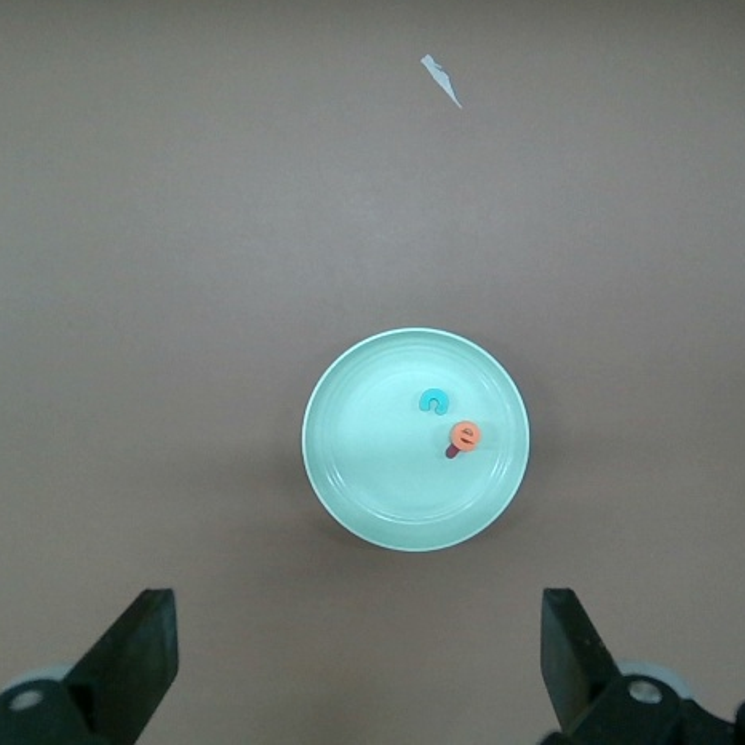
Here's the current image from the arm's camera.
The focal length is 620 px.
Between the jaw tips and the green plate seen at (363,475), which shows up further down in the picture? The jaw tips are further down in the picture.
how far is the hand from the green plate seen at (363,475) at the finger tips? I'd put it at 39.6 cm.
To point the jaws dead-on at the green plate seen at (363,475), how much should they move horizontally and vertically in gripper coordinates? The gripper should go 2.3 cm to the left and 6.9 cm down.
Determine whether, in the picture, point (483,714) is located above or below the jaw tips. In the picture, point (483,714) is below the jaw tips.
